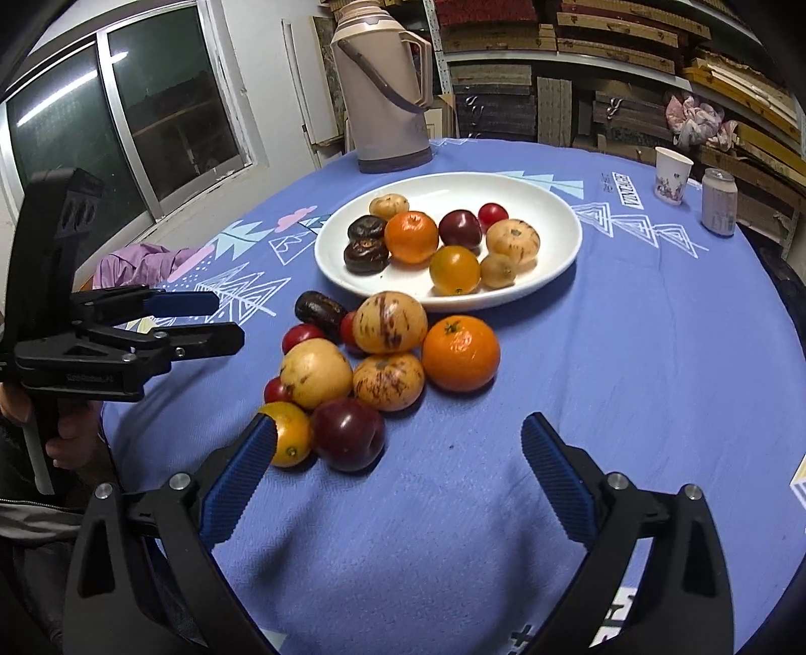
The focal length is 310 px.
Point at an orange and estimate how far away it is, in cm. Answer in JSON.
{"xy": [460, 348], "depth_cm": 16.3}
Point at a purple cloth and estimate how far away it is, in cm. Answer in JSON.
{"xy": [149, 264], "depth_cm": 69.4}
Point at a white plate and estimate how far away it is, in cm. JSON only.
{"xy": [438, 194], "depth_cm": 36.4}
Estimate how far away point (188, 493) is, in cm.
6.1
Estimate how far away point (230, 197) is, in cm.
118.9
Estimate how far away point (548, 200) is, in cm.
28.3
